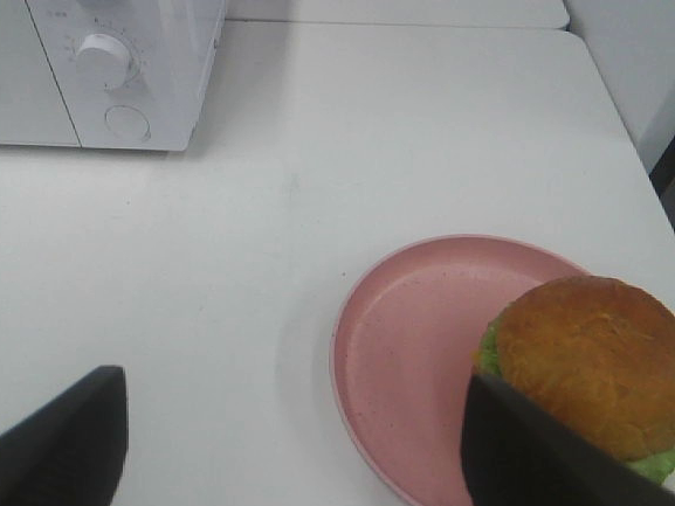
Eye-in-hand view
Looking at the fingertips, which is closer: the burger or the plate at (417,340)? burger
